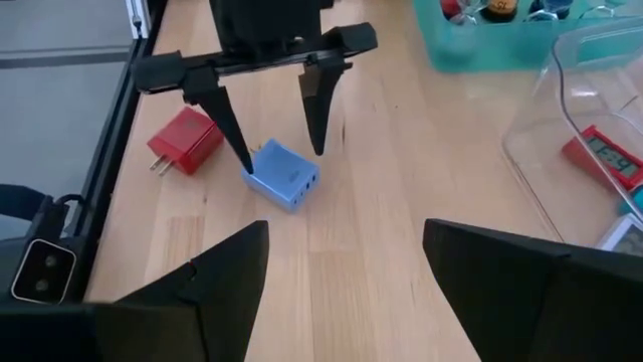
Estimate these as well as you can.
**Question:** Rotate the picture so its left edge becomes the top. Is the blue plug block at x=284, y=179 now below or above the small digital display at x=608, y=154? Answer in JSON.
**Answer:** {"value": "above"}

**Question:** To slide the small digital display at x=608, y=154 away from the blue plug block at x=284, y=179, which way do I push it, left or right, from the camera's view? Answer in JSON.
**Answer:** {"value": "right"}

